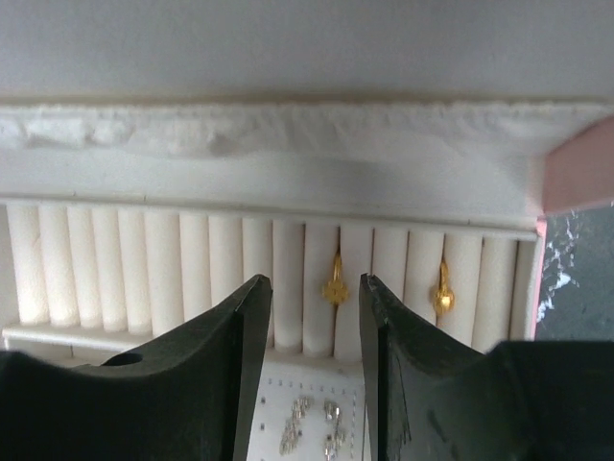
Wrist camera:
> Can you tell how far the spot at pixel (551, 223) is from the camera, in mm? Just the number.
202
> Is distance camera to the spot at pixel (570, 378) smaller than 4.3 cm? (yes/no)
yes
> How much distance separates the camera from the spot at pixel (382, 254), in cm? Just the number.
15.7
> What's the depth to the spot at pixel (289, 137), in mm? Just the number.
107
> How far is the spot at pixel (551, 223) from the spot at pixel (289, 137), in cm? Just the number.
16.0
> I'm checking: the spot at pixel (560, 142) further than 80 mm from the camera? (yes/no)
yes
